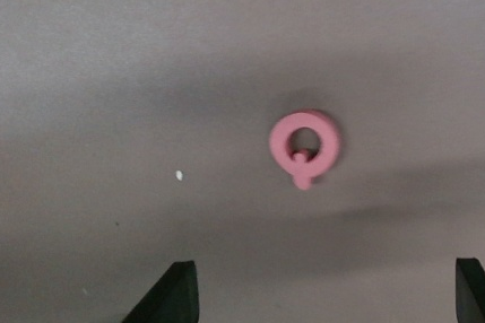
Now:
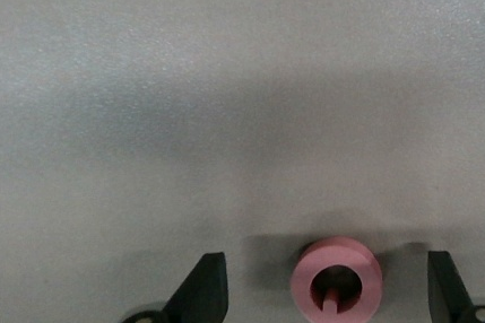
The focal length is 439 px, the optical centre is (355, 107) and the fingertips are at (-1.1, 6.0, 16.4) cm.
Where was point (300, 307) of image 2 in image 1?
[277, 160]
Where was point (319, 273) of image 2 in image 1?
[291, 137]
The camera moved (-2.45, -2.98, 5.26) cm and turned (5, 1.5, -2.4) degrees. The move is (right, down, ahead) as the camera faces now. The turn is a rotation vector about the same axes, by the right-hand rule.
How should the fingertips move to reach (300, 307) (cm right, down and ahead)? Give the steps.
In image 1: (277, 160)
Lens distortion: small
Corrected for the turn = (277, 160) rotated by (-5, -1.5, 2.4) degrees = (261, 196)
Disparity in y = 196 - 307 = -111 px
Pixels from centre = 196 - 107 = 89 px
Depth = (focal length * move down - pixels from centre * move ahead) / disparity = (439 * (-2.98) - 89 * 5.26) / (-111) = (-1308.22 - 468.14) / (-111) = -1776.36 / (-111) = 16.0 cm
Right of the camera = (x - centre x) * depth / focal length = (300 - 355) * 16.0 / 439 = -2.0 cm
Down from the camera = (y - centre y) * depth / focal length = (307 - 107) * 16.0 / 439 = 7.3 cm
Offset = (right, down, depth) - fingertips = (-2.0, 7.3, 16.0) - (-1.1, 6.0, 16.4) = (-0.9, 1.3, -0.4) cm
Between the fingers? maybe
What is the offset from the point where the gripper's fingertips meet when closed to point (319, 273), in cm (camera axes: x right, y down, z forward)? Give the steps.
In image 1: (291, 137)
Lens distortion: small
Corrected for the turn = (291, 137) rotated by (-5, -1.5, 2.4) degrees = (277, 173)
Disparity in y = 173 - 273 = -100 px
Pixels from centre = 173 - 107 = 66 px
Depth = (focal length * move down - pixels from centre * move ahead) / disparity = (439 * (-2.98) - 66 * 5.26) / (-100) = (-1308.22 - 347.16) / (-100) = -1655.38 / (-100) = 16.6 cm
Right of the camera = (x - centre x) * depth / focal length = (319 - 355) * 16.6 / 439 = -1.4 cm
Down from the camera = (y - centre y) * depth / focal length = (273 - 107) * 16.6 / 439 = 6.3 cm
Offset = (right, down, depth) - fingertips = (-1.4, 6.3, 16.6) - (-1.1, 6.0, 16.4) = (-0.3, 0.3, 0.2) cm
Between the fingers? yes
